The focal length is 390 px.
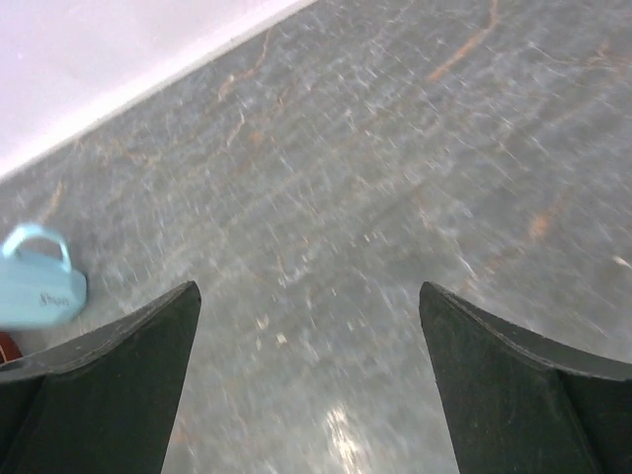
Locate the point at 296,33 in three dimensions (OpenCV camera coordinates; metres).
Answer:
(-0.020, -0.232, 0.436)

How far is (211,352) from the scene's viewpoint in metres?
0.36

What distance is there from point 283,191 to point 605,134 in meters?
0.27

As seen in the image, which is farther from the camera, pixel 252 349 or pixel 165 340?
pixel 252 349

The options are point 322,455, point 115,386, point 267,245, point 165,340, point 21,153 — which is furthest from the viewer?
point 21,153

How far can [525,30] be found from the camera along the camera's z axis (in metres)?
0.34

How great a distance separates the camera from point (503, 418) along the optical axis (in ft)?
0.28

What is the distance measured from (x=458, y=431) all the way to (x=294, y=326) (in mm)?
240

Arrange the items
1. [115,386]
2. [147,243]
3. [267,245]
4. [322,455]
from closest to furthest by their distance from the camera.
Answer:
[115,386] < [322,455] < [267,245] < [147,243]

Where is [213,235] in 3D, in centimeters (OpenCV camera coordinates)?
(-10.4, -0.2, 40.0)

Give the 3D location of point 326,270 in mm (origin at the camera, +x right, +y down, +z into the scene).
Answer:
(11, 29, 346)

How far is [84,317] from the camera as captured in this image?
1.424 ft

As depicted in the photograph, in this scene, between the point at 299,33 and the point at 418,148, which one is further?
the point at 299,33

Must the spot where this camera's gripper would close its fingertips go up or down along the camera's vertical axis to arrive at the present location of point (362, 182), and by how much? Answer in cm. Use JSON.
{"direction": "up", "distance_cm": 7.2}

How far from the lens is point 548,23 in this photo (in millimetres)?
335

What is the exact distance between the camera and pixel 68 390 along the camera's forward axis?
0.07 metres

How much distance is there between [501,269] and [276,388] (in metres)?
0.21

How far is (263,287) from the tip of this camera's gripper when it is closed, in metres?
0.22

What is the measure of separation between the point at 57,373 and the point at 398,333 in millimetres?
272

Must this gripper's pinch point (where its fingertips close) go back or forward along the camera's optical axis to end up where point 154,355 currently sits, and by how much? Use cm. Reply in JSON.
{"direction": "back", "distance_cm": 4.3}

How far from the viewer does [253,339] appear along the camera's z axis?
1.160ft

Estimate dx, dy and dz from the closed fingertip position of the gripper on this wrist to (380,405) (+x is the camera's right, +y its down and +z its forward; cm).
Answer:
(5.4, 11.0, 15.1)

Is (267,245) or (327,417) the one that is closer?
(327,417)

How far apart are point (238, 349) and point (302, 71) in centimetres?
29.5

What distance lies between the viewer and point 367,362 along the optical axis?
1.024 feet

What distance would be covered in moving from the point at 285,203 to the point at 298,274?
0.237 feet

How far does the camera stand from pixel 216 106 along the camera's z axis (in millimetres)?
449
